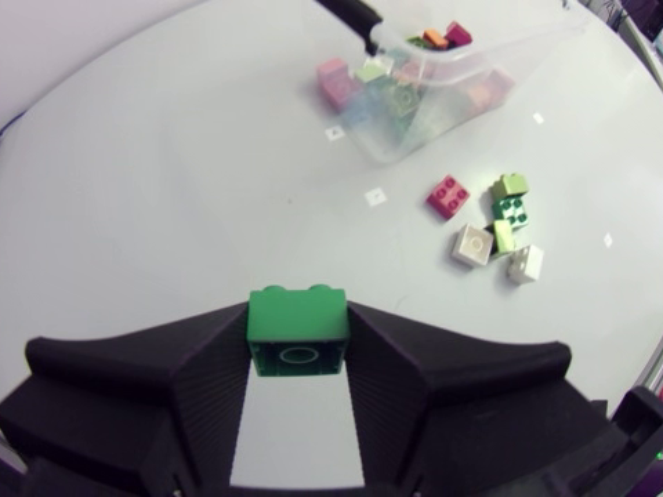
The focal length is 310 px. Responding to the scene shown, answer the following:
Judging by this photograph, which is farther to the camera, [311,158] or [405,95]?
[311,158]

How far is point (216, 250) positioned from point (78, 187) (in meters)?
0.231

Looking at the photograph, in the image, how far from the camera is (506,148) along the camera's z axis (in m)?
0.326

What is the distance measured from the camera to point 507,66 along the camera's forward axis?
8.43 inches

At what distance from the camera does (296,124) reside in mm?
325

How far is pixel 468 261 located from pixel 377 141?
0.145 m

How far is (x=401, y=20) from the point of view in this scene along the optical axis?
0.302 metres

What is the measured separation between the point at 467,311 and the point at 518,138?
0.228 meters

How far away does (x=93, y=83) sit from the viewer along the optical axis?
346 millimetres

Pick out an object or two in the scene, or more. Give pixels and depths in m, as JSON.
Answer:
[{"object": "green brick", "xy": [299, 316], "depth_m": 0.095}]

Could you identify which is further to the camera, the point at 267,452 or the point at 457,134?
the point at 457,134

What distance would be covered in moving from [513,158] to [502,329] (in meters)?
0.199

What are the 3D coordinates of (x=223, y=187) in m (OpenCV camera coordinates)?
(-0.112, -0.063, 0.307)

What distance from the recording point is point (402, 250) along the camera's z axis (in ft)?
0.971

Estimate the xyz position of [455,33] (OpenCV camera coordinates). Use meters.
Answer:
(0.171, -0.273, 0.316)

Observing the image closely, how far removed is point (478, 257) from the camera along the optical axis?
0.276m

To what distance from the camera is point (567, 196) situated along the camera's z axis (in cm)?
31.5
